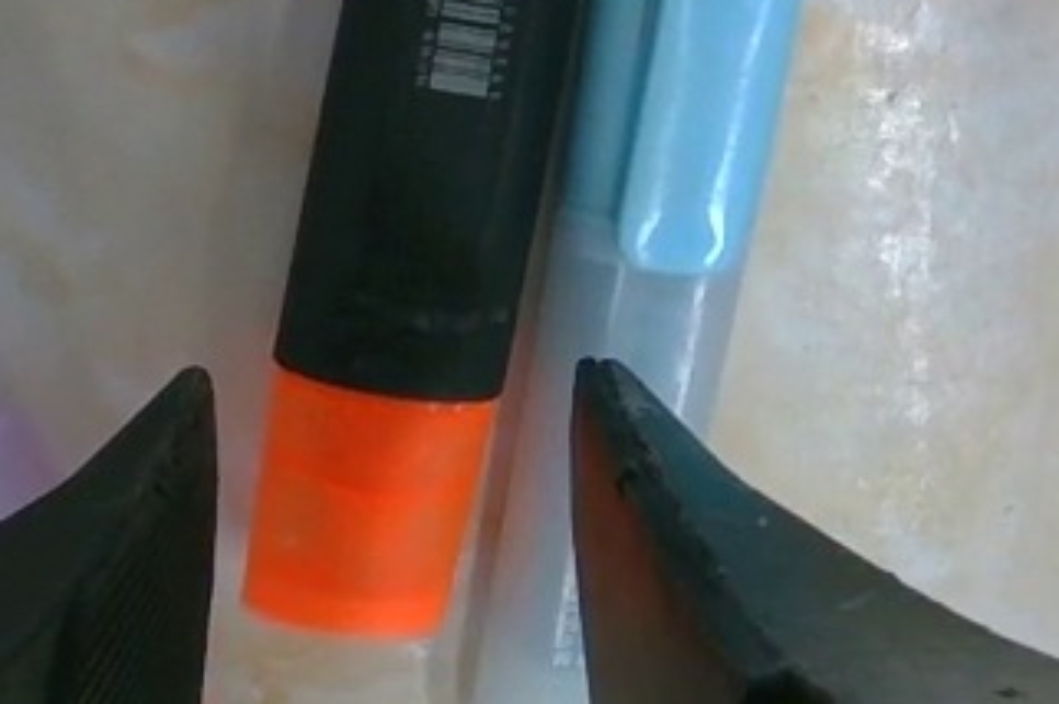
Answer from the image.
| the orange cap width estimate (cm) | 2.5 |
| sensor-to-orange cap distance (cm) | 16.5 |
